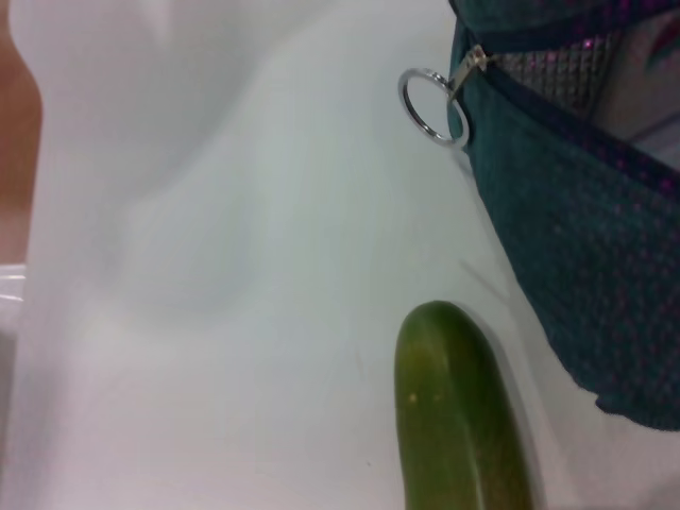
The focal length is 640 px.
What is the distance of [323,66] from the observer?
0.938ft

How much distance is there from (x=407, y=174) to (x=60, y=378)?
162 millimetres

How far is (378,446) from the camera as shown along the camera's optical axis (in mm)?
245

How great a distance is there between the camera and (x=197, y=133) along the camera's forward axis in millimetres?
279

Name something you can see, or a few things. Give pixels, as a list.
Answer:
- cucumber (458,425)

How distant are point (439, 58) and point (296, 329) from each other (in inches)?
5.23

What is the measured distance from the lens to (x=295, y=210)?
26.9cm

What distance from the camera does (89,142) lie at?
280 mm

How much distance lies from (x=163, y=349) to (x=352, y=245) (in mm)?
86

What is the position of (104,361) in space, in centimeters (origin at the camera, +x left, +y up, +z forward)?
(9.6, -4.1, 25.7)

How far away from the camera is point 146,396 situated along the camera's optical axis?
253 mm

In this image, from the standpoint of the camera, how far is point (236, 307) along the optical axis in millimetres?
260

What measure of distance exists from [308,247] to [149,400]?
3.41 inches

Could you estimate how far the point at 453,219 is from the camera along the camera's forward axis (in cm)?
26.5

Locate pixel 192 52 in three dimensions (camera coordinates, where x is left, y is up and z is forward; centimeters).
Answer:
(6.9, 9.2, 29.0)
